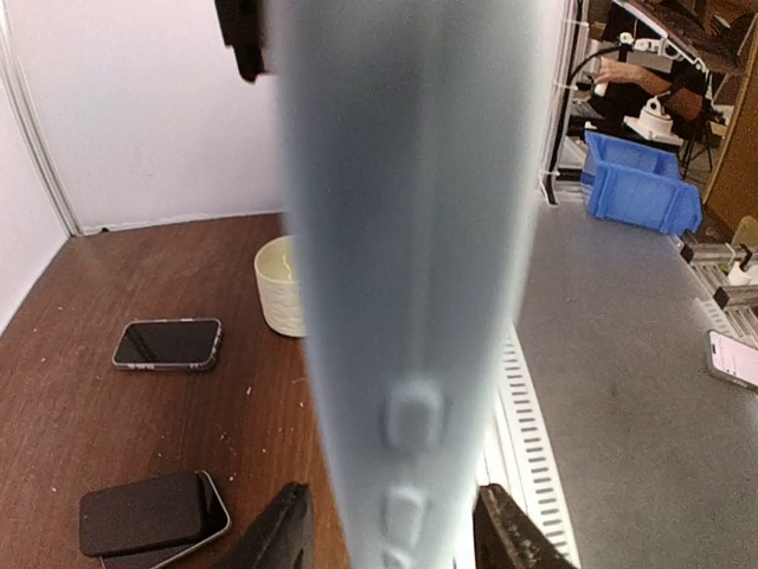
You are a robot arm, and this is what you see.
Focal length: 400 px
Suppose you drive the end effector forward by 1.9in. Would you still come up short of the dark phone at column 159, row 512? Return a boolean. True
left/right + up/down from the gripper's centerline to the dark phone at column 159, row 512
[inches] Left by 8.6in, then down by 8.5in.
